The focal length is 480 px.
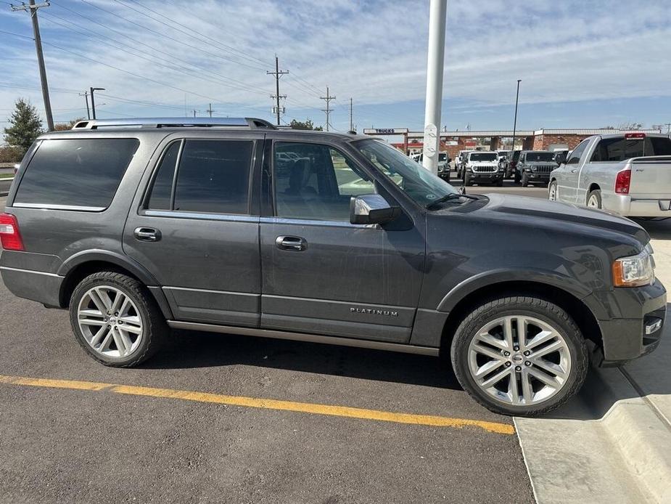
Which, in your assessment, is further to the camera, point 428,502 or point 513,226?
point 513,226

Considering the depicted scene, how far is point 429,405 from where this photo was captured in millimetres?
3309

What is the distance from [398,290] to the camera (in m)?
3.12

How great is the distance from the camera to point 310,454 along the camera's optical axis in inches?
109

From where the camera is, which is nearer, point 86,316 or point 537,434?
point 537,434

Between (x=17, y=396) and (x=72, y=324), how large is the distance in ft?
2.23

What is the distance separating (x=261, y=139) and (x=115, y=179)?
1207mm

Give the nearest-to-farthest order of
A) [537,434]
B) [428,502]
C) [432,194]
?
[428,502] < [537,434] < [432,194]

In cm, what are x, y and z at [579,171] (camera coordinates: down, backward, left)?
(-164, -986, -499)

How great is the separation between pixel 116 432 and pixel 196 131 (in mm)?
2147

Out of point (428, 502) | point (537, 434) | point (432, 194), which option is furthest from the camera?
point (432, 194)

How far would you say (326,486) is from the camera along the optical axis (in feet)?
8.18

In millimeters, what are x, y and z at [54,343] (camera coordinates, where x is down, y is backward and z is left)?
(829, -4348, 2541)

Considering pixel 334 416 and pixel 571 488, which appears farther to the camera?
pixel 334 416

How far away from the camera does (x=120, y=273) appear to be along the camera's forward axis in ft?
12.3

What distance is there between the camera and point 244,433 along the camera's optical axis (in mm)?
2965

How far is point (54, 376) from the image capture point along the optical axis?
12.2 ft

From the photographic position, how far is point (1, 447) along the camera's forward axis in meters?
2.82

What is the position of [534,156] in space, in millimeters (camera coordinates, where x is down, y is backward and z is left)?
(-4810, -24281, -10023)

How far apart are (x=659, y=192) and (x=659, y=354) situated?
553 centimetres

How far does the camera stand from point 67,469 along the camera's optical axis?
262 centimetres

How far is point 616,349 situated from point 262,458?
2208 millimetres

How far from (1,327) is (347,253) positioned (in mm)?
3812
